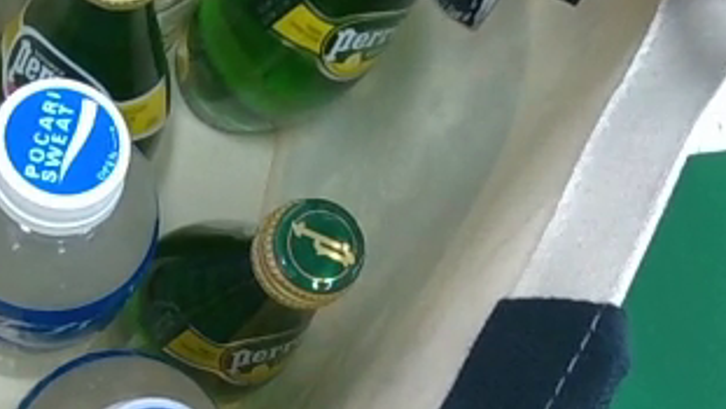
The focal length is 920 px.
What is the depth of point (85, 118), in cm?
19.9
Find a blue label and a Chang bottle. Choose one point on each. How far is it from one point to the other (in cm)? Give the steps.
Blue label: at (61, 141), depth ≈ 19.7 cm
Chang bottle: at (87, 26), depth ≈ 25.7 cm
Gap across the image ≈ 4.5 cm
Depth gap = 25.7 − 19.7 = 6.0 cm
Straight-line distance = √(gap across the image² + depth gap²) = √(4.5² + 6.0²) = 7.5 cm
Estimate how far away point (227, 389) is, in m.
0.315
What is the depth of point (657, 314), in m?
0.467
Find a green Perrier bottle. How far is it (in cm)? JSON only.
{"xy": [299, 15], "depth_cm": 33.3}
